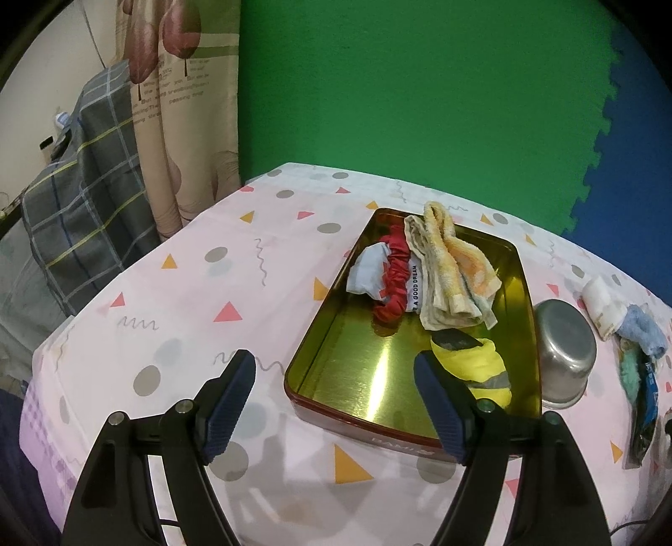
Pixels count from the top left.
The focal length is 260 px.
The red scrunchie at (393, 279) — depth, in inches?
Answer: ~9.5 in
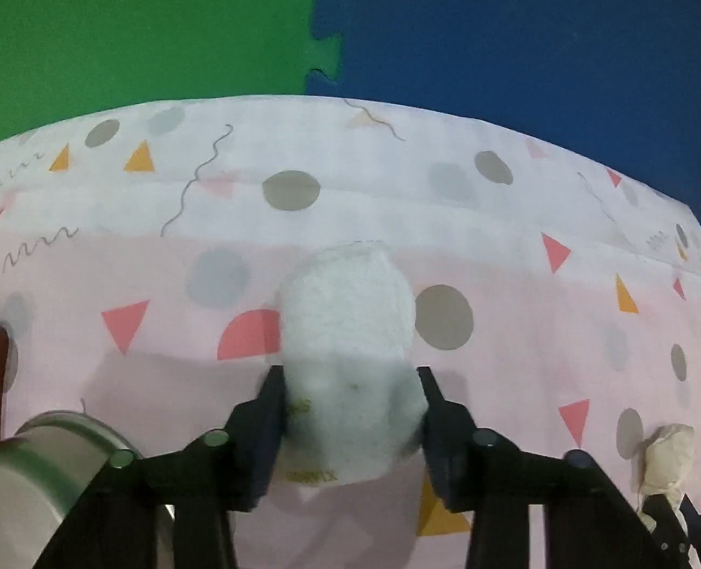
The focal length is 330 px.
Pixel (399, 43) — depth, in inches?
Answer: ~7.6 in
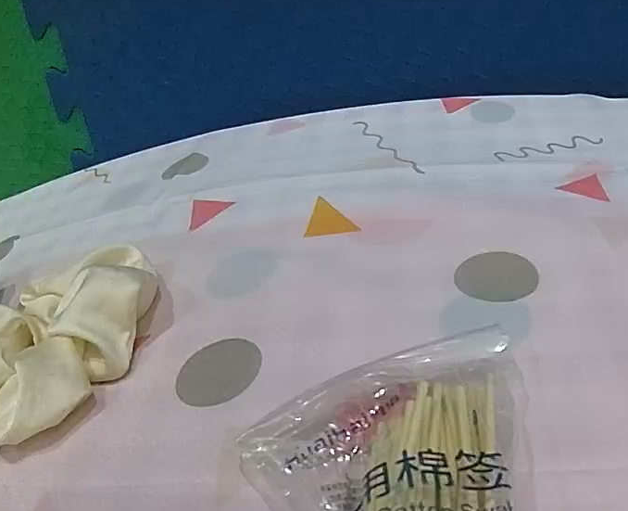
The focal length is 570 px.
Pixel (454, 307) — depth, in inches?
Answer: ~7.5 in
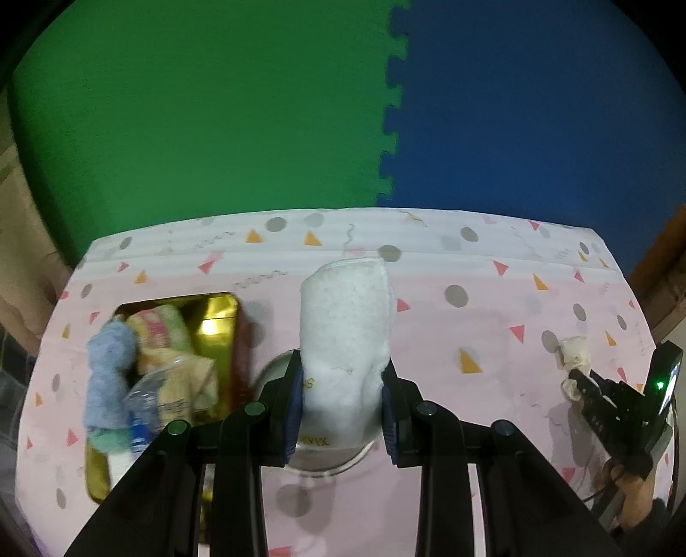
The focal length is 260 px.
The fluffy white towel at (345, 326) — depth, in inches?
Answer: ~4.2 in
